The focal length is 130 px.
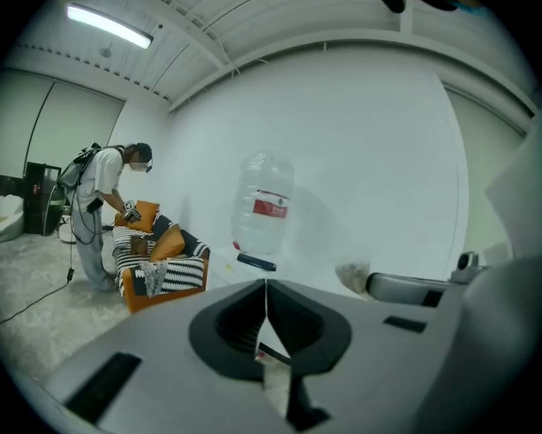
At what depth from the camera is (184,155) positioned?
59.07 inches

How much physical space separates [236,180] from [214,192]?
0.273 m

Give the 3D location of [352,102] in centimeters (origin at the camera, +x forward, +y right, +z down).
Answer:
(61.8, 53.0, -73.1)

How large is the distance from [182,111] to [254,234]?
291.2cm

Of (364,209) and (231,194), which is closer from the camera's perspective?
(364,209)

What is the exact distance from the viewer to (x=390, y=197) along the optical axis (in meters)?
0.532

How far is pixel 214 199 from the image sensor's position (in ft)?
3.679

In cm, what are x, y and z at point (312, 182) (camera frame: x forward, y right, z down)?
(72.6, 23.9, -19.6)

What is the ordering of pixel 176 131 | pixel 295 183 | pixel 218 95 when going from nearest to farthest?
pixel 295 183 → pixel 218 95 → pixel 176 131

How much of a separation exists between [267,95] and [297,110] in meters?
0.392

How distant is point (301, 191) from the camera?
75.2 centimetres

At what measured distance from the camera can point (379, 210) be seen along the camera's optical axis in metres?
0.557

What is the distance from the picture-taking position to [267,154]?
54.2 cm

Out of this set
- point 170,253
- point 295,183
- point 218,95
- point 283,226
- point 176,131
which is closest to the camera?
point 283,226

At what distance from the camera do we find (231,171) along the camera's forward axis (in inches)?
41.09

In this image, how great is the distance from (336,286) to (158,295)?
111.4 cm

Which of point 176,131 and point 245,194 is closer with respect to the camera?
point 245,194

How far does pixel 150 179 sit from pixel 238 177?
2.271 meters

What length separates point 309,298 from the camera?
7.0cm

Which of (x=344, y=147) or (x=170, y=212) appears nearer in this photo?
(x=344, y=147)

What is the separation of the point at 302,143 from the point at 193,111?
202.9 cm

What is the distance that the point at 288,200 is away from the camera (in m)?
0.614

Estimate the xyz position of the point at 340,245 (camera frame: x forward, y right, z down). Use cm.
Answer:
(63.4, 35.6, 14.6)
